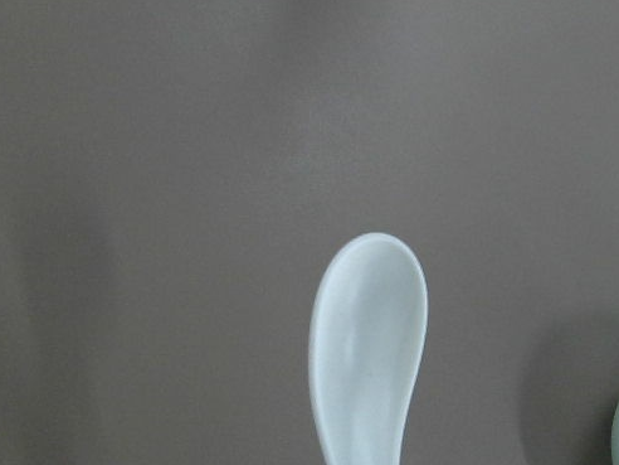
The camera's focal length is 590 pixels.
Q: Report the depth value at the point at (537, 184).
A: Roughly 375 mm from the viewpoint.
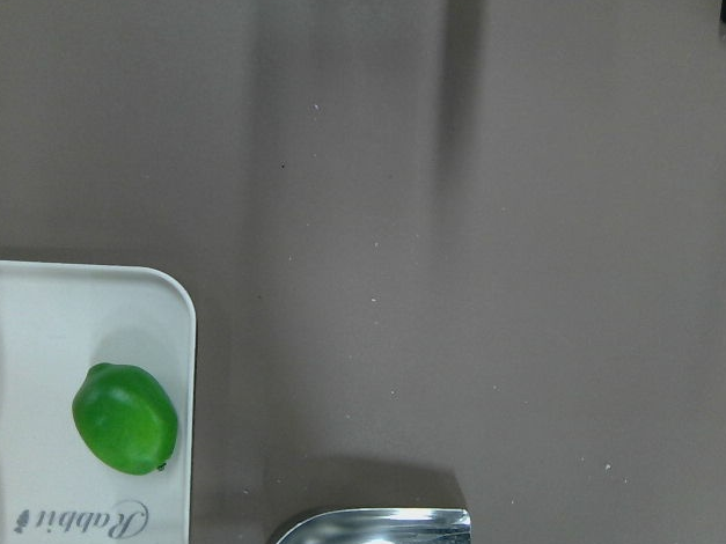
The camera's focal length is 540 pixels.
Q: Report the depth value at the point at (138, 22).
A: Roughly 330 mm from the viewpoint.
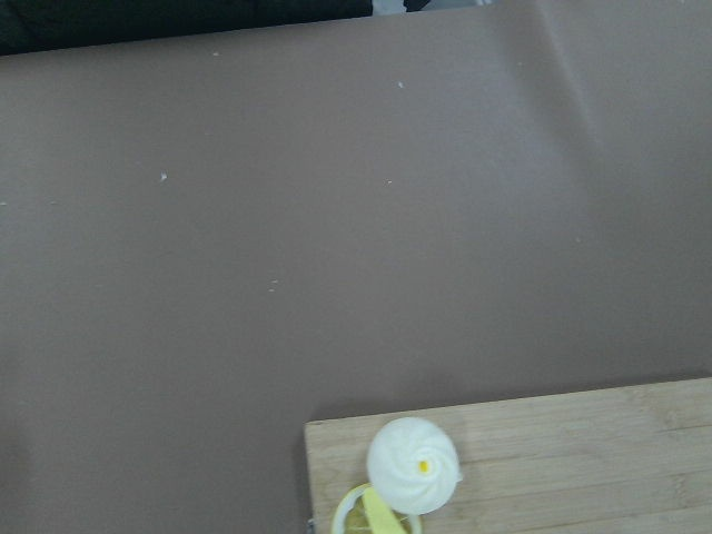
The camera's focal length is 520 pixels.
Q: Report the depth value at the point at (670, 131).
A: Roughly 467 mm from the viewpoint.
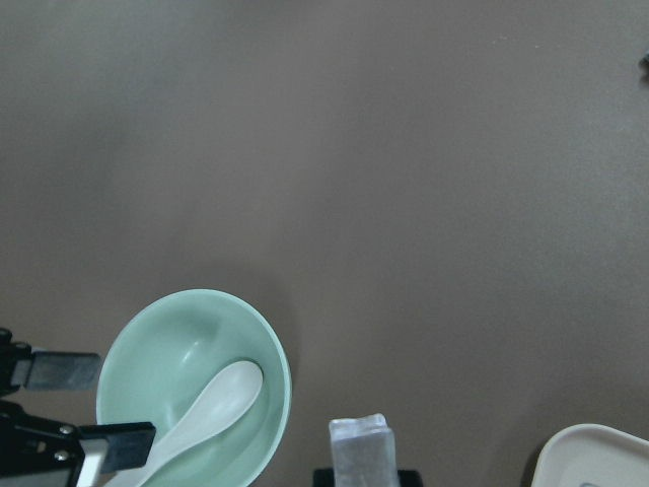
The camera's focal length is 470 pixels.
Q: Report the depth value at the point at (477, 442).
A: Roughly 309 mm from the viewpoint.
